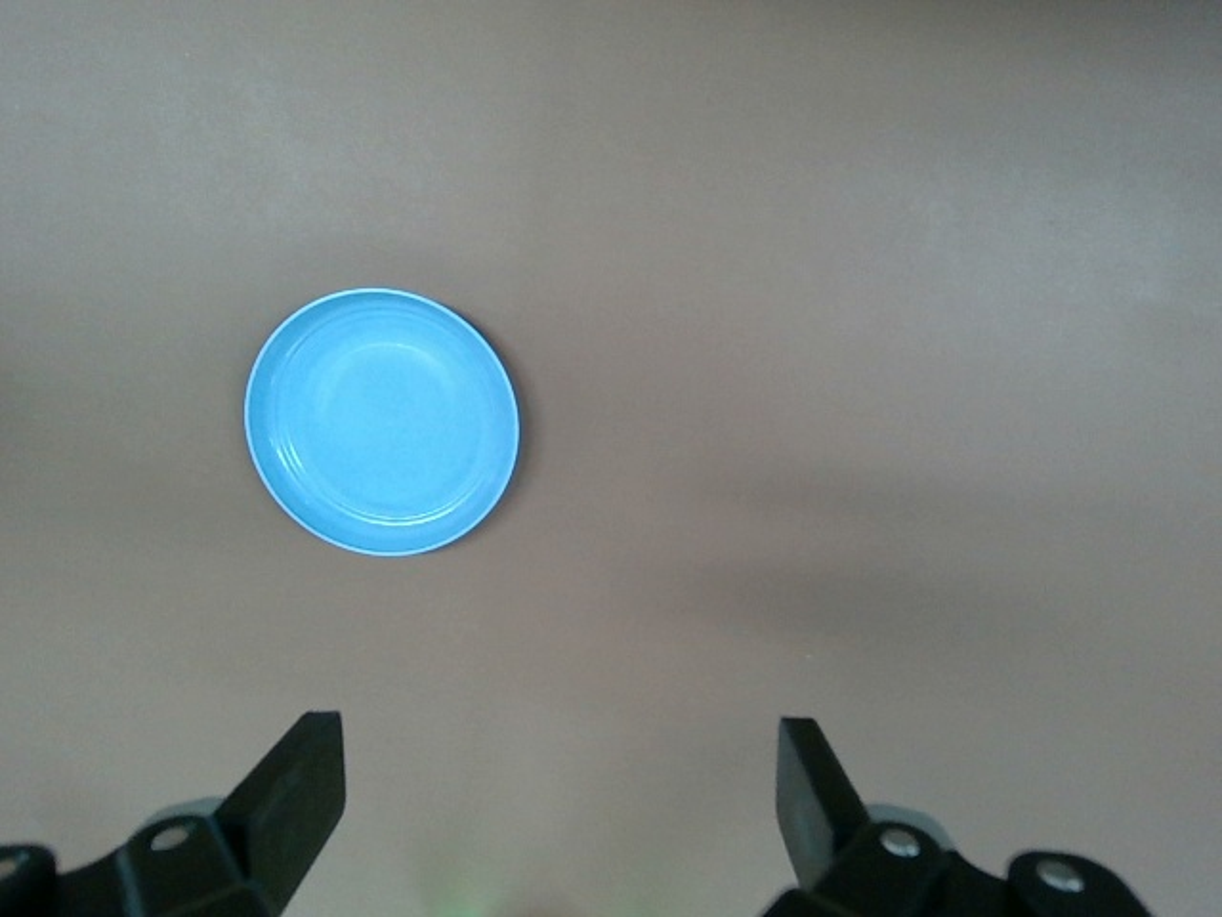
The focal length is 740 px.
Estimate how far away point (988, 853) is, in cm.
65.8
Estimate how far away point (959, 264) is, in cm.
54.8
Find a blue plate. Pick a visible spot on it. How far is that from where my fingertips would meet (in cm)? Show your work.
Where the fingertips would meet: at (567, 730), depth ≈ 16.4 cm
Blue plate: at (379, 400), depth ≈ 54.9 cm
Forward = object depth - fingertip depth = 54.9 - 16.4 = 38.5 cm
Right of the fingertips ≈ -16.5 cm
Down from the fingertips ≈ -10.5 cm
Total distance = √(forward² + right² + down²) = √(38.5² + (-16.5)² + (-10.5)²) = 43.2 cm
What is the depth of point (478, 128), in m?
0.517
